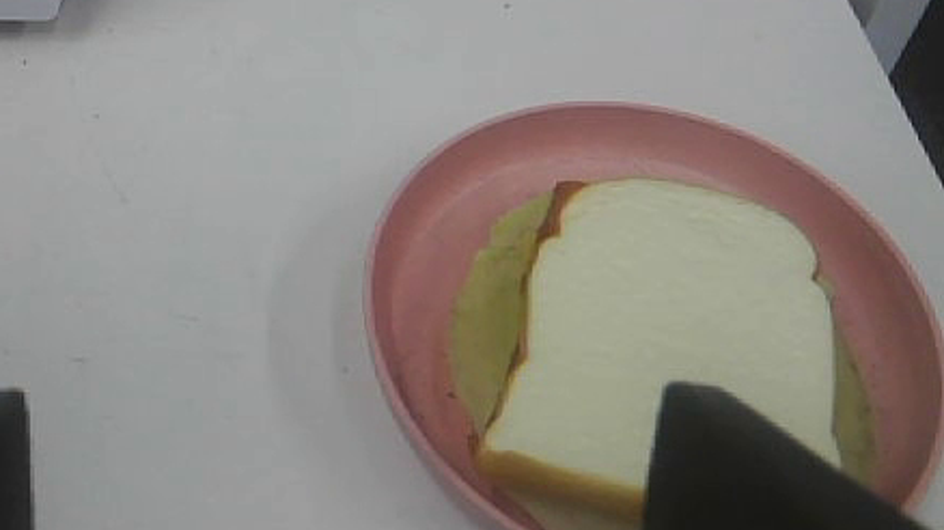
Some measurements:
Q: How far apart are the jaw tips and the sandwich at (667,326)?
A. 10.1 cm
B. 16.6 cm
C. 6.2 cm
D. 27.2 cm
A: D
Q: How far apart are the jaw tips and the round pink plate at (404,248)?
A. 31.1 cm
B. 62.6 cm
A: A
